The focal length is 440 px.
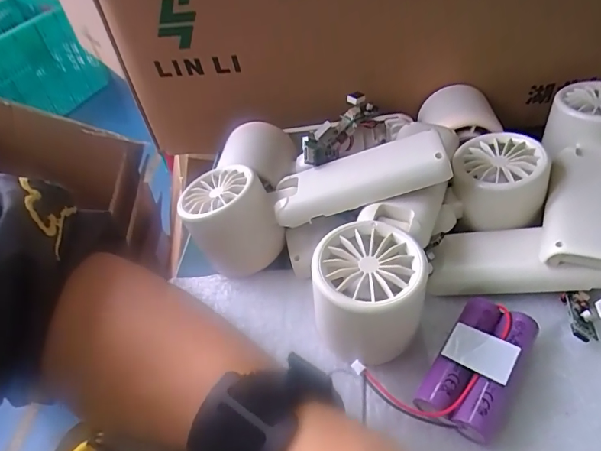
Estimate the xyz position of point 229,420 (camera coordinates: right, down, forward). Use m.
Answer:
(-0.025, 0.068, 0.153)

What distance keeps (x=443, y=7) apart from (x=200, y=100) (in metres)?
0.230

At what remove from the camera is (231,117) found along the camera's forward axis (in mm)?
395

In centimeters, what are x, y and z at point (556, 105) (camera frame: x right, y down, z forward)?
(18.3, -8.5, 31.5)

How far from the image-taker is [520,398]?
0.208m

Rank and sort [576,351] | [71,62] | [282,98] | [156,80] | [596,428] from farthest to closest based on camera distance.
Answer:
[71,62] → [282,98] → [156,80] → [576,351] → [596,428]

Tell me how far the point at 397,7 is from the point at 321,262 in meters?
0.236

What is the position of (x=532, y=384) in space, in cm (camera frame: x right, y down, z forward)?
(11.3, 7.7, 21.2)

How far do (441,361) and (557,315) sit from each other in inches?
3.00

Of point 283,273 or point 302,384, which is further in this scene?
point 283,273

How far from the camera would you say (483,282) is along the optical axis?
9.80 inches

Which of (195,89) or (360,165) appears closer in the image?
(360,165)

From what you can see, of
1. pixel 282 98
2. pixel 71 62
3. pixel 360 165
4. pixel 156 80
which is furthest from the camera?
pixel 71 62

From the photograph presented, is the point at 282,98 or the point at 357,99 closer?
the point at 357,99

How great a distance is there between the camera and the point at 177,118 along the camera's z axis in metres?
0.401

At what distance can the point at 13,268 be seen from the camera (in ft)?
0.635

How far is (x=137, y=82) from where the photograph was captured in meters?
0.359

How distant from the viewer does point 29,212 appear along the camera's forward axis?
21.2 cm

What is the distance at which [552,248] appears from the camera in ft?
0.747

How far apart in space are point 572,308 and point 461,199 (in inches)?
3.40

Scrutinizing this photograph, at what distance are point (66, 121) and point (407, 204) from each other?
66.9 cm

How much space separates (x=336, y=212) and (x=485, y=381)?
0.387 feet

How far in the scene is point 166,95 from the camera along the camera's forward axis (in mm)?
378
